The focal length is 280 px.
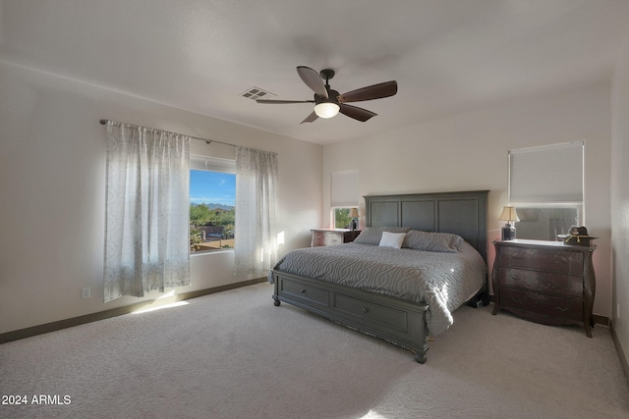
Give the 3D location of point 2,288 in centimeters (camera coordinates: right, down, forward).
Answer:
(-318, 81, 282)

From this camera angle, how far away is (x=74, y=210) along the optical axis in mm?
3238

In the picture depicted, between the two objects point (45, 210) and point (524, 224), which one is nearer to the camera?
point (45, 210)

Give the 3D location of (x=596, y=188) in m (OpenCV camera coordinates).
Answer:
(3.34, -0.24, 3.28)

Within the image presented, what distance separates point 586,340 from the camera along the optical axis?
9.12 ft

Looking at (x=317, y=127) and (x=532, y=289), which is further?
(x=317, y=127)

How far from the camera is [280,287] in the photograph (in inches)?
150

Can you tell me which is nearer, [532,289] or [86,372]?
[86,372]

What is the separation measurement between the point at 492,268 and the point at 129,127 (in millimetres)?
5098

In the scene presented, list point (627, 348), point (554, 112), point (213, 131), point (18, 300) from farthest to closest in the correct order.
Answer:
point (213, 131), point (554, 112), point (18, 300), point (627, 348)

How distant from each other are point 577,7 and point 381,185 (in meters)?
3.48

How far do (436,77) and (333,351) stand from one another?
3.10m

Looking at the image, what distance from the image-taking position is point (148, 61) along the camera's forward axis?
9.23ft

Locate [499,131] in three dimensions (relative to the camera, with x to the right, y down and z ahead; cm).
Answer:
(265, -111, 397)

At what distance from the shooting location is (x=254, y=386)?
2102 mm

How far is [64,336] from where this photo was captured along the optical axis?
9.66ft

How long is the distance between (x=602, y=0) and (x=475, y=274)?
9.06ft

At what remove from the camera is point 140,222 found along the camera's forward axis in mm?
3596

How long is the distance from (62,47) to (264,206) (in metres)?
3.19

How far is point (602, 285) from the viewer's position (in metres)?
3.18

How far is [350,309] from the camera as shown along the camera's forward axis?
299cm

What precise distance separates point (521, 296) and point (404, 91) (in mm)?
2865

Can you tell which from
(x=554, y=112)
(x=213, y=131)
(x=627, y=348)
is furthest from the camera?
(x=213, y=131)
